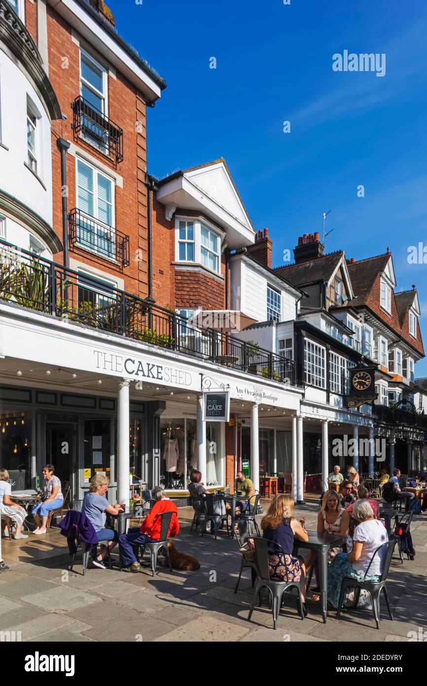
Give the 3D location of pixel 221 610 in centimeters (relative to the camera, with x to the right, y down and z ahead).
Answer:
(9, 329, 612)

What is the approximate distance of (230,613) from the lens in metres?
6.04

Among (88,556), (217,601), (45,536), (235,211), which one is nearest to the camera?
(217,601)

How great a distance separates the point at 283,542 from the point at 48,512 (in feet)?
20.9

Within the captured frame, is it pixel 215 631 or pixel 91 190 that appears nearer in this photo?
pixel 215 631

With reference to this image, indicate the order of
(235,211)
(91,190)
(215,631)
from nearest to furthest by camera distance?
(215,631) < (91,190) < (235,211)

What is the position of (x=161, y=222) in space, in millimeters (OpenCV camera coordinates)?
(-1763, -4086, 16859)

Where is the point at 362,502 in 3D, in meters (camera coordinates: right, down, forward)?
(1.87, 2.00, 6.25)

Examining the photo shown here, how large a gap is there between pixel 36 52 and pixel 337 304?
22888 mm

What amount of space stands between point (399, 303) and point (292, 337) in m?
30.5

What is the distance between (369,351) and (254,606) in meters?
30.5

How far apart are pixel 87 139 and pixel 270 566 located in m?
12.4

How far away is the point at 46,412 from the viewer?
12.3m

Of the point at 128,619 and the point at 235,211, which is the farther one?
the point at 235,211

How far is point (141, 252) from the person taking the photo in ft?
51.8

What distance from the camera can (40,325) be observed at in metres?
8.53

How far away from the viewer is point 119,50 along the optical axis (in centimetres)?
1507

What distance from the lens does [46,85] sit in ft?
39.1

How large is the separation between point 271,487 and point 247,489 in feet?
32.1

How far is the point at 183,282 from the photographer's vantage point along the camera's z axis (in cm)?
1723

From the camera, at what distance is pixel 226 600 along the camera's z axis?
652 centimetres

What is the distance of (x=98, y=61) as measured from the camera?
48.8 ft

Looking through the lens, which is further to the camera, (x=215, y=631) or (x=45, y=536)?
(x=45, y=536)
